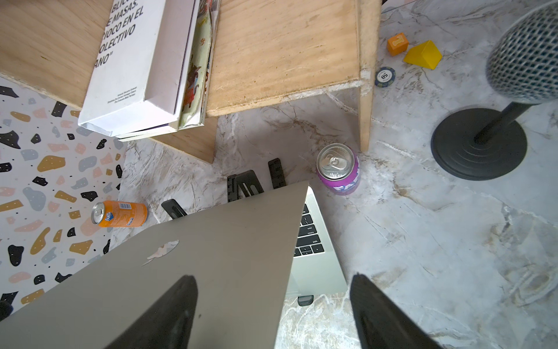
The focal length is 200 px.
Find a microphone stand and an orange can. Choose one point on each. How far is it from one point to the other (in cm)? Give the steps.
Microphone stand: at (478, 144), depth ≈ 30.2 cm
Orange can: at (119, 214), depth ≈ 51.7 cm
Difference across the image ≈ 74.0 cm
Depth difference = 51.7 - 30.2 = 21.5 cm
Straight-line distance = √(difference across the image² + depth difference²) = √(74.0² + 21.5²) = 77.1 cm
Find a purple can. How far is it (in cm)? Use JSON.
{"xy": [338, 169], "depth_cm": 28.5}
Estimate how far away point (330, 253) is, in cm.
30.8
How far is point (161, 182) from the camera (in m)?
0.603
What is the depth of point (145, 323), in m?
0.064
